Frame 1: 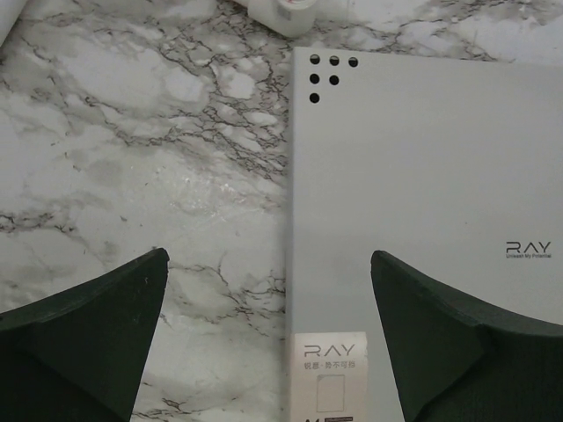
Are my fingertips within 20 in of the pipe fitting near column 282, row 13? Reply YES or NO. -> YES
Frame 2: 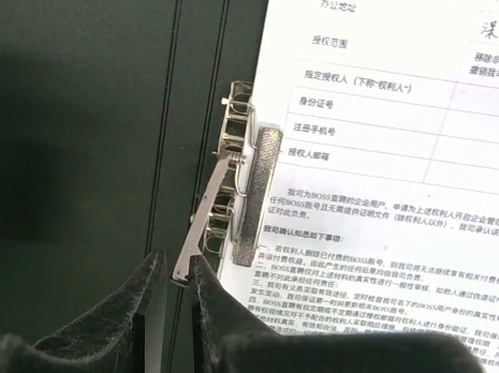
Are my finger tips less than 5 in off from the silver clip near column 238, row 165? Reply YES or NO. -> YES
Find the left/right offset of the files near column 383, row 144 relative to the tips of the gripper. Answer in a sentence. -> My estimate is 3.6 in right.
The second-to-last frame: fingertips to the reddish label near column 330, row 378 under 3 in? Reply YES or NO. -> NO
